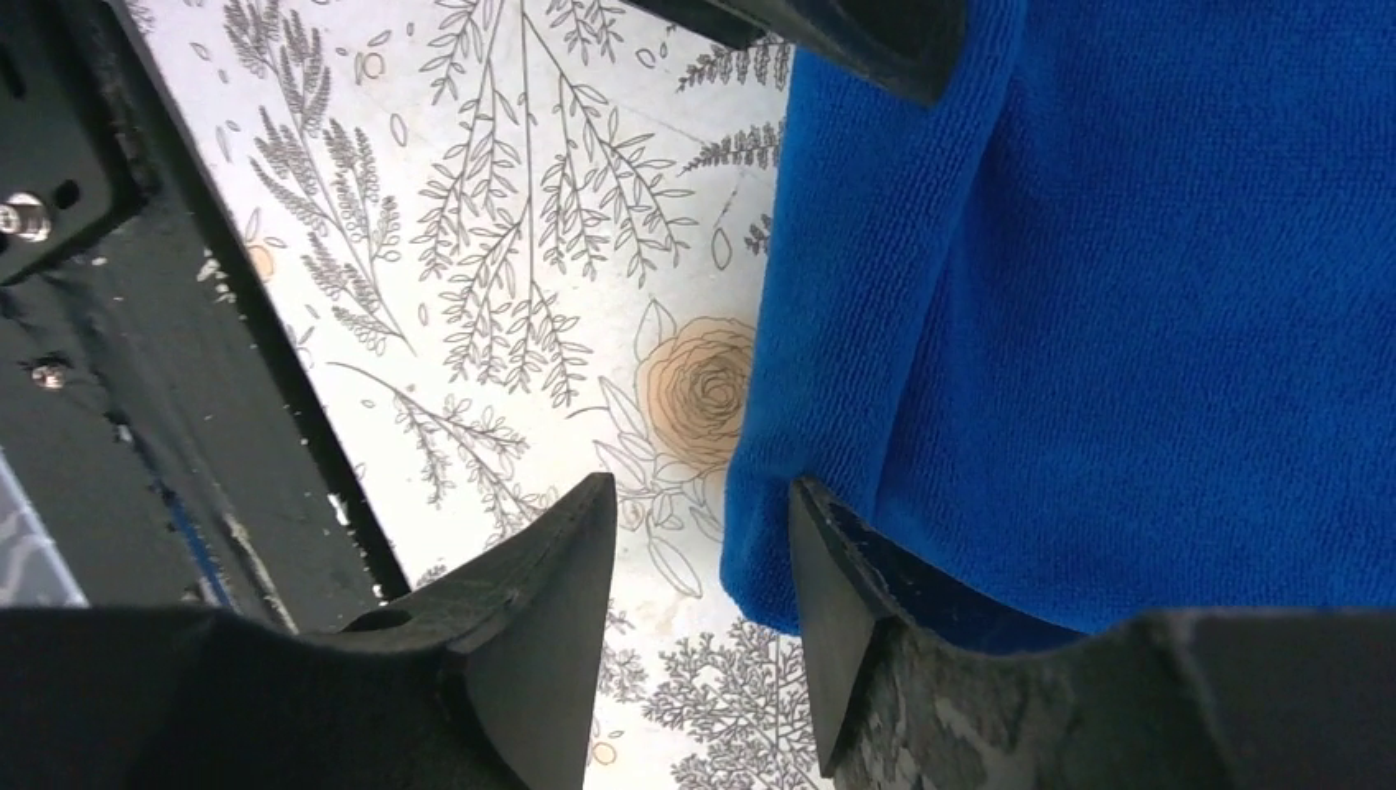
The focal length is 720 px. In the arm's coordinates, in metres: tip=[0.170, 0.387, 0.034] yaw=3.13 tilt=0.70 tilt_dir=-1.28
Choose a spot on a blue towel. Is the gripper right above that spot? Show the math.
Blue towel: pixel (1074, 377)
Going straight down, the gripper lands at: (732, 445)
Gap right in the picture ≈ 0.074 m
Gap up in the picture ≈ 0.024 m
Picture right, in the arm's axes = (cos(yaw), sin(yaw)) = (cos(3.13), sin(3.13)) = (-1.000, 0.012)
Picture up, in the arm's axes = (-sin(yaw), cos(yaw)) = (-0.012, -1.000)
Move = gap right · picture right + gap up · picture up = 0.074 · (-1.000, 0.012) + 0.024 · (-0.012, -1.000) = (-0.074, -0.023) m
Target = tip + move = (0.170, 0.387) + (-0.074, -0.023) = (0.096, 0.364) m
Distance to move = √((-0.074)² + (-0.023)²) = 0.077 m
Lined up (within 0.02 m)? 0.077 ≥ 0.02, so no
